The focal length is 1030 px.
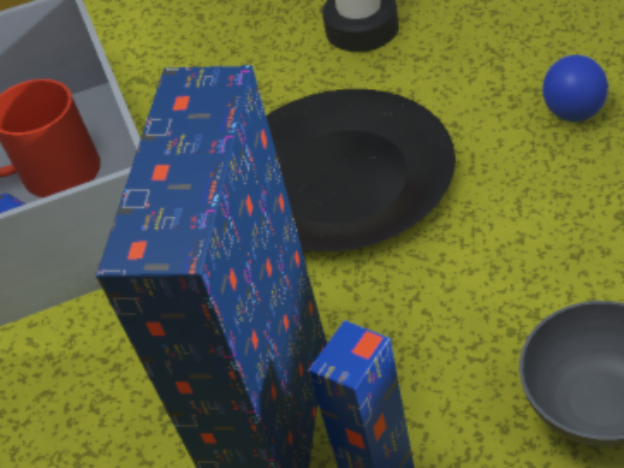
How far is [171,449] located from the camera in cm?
87.2

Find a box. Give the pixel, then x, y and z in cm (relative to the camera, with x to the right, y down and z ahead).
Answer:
[220,291], at (-5.3, 3.4, 61.6)

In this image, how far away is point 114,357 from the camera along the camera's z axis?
37.39 inches

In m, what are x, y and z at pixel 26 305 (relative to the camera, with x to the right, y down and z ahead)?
(-0.261, 0.067, 0.991)

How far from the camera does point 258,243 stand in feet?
2.30

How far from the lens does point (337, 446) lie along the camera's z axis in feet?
2.45

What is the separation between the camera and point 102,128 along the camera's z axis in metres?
1.16

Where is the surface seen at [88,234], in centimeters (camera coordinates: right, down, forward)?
(-19.8, 0.2, 96.0)

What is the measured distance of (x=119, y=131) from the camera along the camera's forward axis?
1.16m

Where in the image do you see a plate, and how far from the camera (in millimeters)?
(360, 166), 1059 millimeters

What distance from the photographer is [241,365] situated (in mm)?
653

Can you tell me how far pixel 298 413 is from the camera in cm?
80.3
